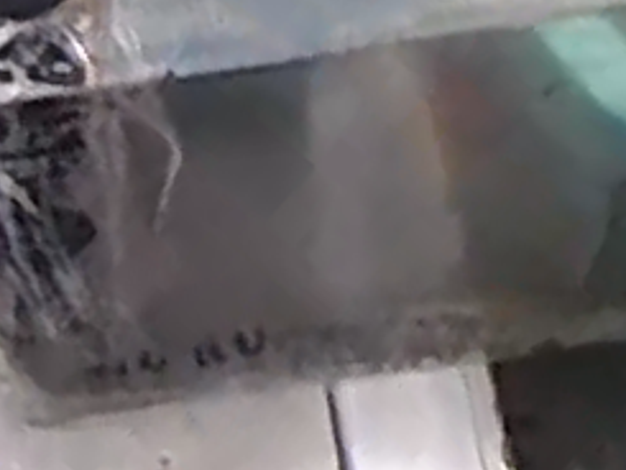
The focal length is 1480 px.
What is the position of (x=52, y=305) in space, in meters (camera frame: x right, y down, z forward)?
(-0.073, 0.020, 0.411)

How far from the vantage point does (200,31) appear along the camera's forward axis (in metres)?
0.32

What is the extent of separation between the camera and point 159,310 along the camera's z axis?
43.4 centimetres

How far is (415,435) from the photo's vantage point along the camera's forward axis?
910 mm

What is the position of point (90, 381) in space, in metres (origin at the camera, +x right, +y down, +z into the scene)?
(-0.070, 0.046, 0.460)

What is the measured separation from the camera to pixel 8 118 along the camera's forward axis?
322 millimetres

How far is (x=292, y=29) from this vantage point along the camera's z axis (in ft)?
1.06

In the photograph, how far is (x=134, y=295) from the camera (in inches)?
16.55

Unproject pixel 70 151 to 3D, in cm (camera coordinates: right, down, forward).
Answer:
(-5.6, -1.9, 33.8)

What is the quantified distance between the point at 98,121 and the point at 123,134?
1.1 cm

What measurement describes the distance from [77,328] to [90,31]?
12.7 cm

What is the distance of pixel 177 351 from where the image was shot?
1.497ft

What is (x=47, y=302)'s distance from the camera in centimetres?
41.0

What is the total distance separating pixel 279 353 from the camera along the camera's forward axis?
18.55 inches
